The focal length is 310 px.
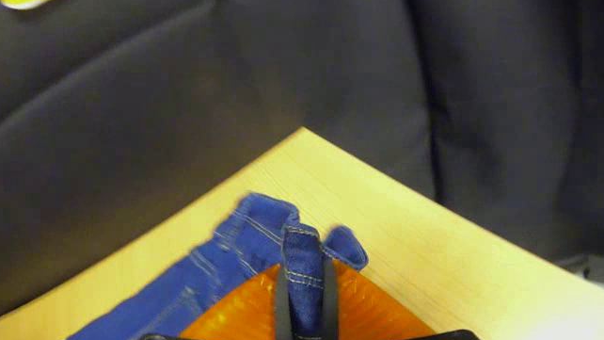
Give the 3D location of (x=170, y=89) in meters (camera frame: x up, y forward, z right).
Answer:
(0.111, 0.342, -0.167)

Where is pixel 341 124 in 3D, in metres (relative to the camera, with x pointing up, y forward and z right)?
(0.093, 0.544, 0.074)

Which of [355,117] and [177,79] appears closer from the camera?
[177,79]

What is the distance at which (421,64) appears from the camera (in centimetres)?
56.8

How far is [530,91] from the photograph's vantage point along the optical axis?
0.430m

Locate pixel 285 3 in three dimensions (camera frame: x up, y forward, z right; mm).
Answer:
(275, 378, -24)

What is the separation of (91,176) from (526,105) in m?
0.737

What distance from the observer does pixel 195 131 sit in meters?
0.387

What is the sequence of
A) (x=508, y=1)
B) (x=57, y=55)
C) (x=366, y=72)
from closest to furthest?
(x=57, y=55) < (x=508, y=1) < (x=366, y=72)

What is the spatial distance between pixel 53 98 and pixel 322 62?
0.405 meters

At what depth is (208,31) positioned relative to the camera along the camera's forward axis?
0.335 meters

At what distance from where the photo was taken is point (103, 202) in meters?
0.350

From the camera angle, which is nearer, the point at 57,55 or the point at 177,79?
the point at 57,55

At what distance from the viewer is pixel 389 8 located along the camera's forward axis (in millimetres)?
478

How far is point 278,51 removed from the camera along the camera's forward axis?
1.342ft

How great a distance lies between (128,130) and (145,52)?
114 millimetres

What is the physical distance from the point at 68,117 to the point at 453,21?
0.621 meters

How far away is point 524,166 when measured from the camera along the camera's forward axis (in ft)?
1.774

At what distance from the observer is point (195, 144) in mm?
395

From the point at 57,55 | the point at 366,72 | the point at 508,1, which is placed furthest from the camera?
the point at 366,72

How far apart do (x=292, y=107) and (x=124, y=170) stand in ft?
0.897

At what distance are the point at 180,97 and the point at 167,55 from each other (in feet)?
0.212

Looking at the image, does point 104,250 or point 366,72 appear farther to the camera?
point 366,72
